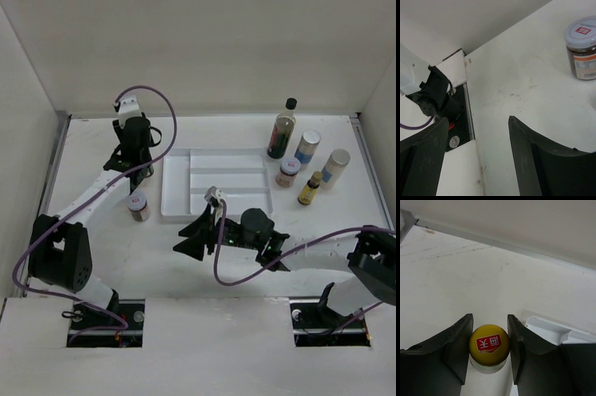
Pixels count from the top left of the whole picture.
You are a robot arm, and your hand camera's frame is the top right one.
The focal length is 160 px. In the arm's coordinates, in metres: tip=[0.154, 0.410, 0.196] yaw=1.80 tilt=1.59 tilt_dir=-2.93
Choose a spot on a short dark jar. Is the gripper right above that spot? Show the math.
Short dark jar: pixel (588, 46)
Going straight down, the gripper lands at: (533, 171)
Gap right in the picture ≈ 0.142 m
Gap up in the picture ≈ 0.131 m
Picture right, in the arm's axes = (cos(yaw), sin(yaw)) = (cos(1.80), sin(1.80)) = (-0.227, 0.974)
Picture up, in the arm's axes = (-sin(yaw), cos(yaw)) = (-0.974, -0.227)
Move = gap right × picture right + gap up × picture up = 0.142 × (-0.227, 0.974) + 0.131 × (-0.974, -0.227) = (-0.160, 0.109) m
Target = tip + move = (0.154, 0.410) + (-0.160, 0.109) = (-0.006, 0.519) m
Distance to move = √((-0.160)² + 0.109²) = 0.194 m
Lined up (within 0.02 m)? 0.194 ≥ 0.02, so no
